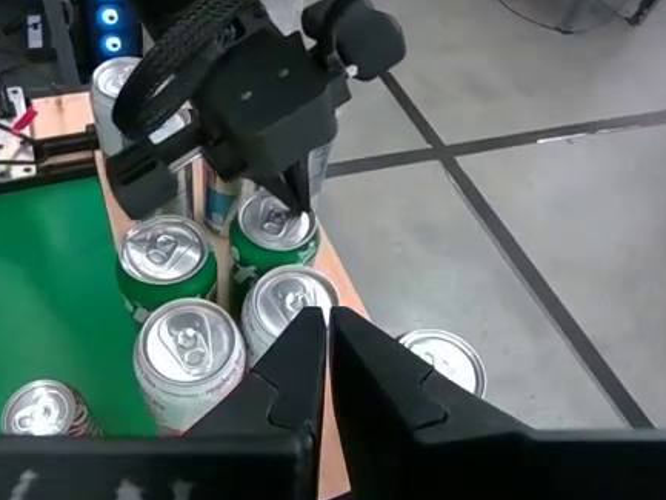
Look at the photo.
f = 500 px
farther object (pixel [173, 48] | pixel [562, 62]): Pixel [562, 62]
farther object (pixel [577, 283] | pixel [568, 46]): Pixel [568, 46]
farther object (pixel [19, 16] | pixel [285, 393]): Pixel [19, 16]
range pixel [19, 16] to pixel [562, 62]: 2.6 m
